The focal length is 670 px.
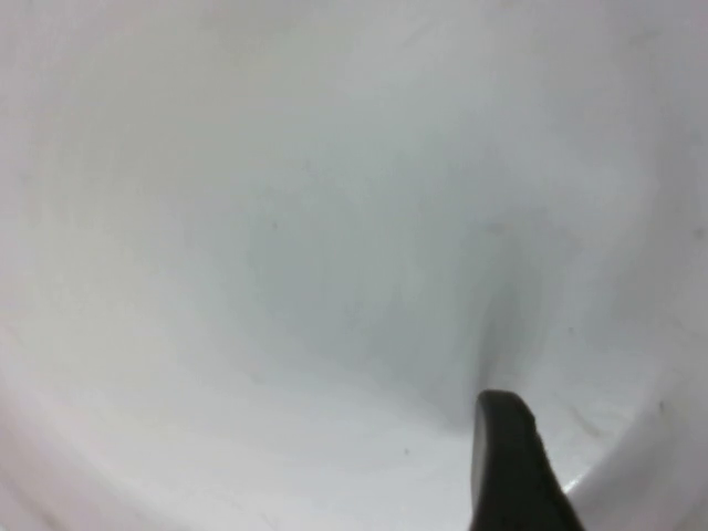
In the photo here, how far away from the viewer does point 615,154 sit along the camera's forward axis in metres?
0.124

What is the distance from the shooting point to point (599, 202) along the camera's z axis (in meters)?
0.127

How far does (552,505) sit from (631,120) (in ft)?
0.245

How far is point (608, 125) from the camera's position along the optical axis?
122 millimetres

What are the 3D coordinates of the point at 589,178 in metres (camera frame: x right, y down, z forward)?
(0.045, -0.018, 0.126)

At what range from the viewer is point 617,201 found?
126mm

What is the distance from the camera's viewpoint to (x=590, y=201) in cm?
12.7

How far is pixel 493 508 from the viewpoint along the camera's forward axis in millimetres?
76

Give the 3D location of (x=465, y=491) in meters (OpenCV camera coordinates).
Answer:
(0.025, 0.046, 0.143)

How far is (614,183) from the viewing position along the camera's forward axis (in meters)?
0.125

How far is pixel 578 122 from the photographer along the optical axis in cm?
12.3

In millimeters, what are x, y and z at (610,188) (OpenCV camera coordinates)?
(49, -16, 126)

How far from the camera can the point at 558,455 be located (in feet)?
0.458
